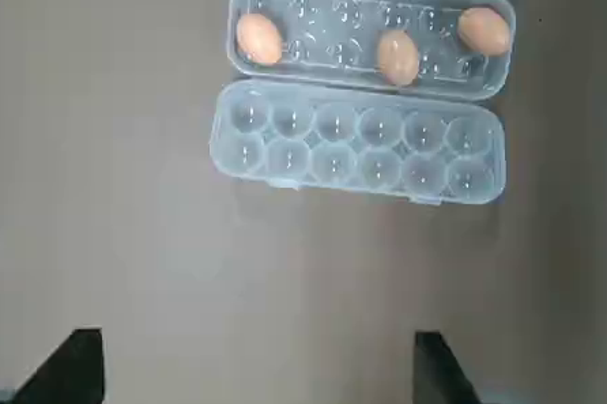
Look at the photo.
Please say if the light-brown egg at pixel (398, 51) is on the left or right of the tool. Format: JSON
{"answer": "right"}
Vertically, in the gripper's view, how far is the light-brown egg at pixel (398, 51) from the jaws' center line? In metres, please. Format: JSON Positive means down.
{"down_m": -0.121}
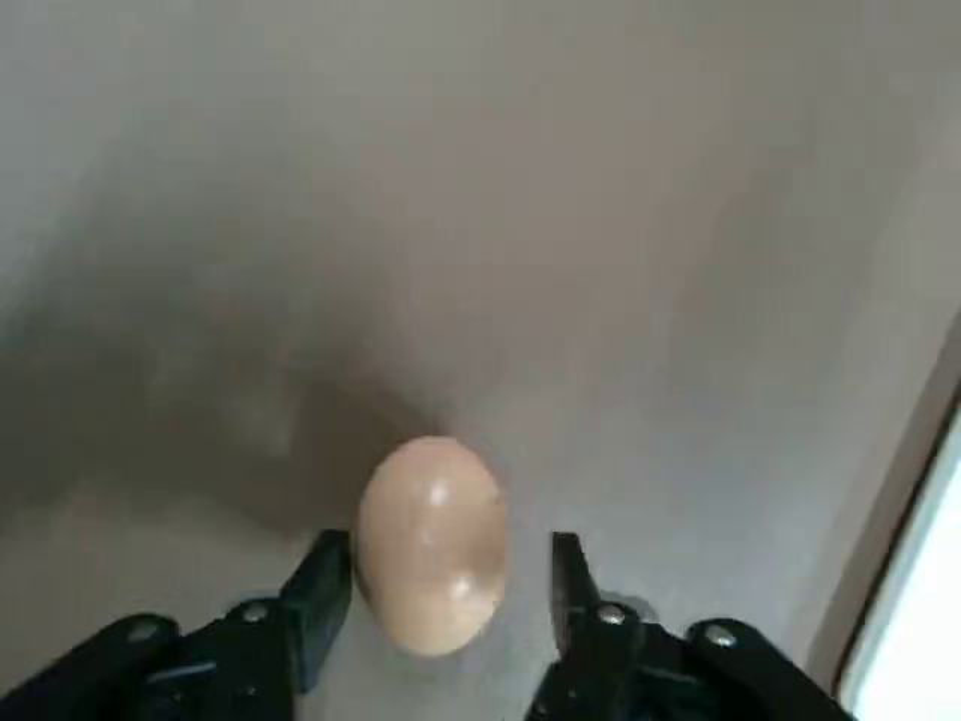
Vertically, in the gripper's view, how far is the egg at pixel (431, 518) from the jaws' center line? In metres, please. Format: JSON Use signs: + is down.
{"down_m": -0.018}
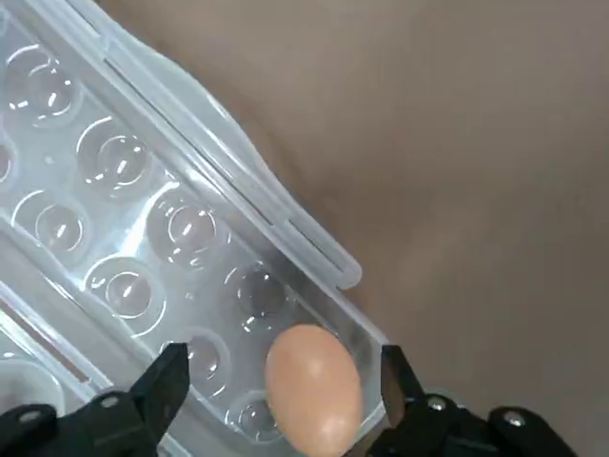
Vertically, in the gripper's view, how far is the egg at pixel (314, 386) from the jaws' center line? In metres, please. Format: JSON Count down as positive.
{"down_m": 0.014}
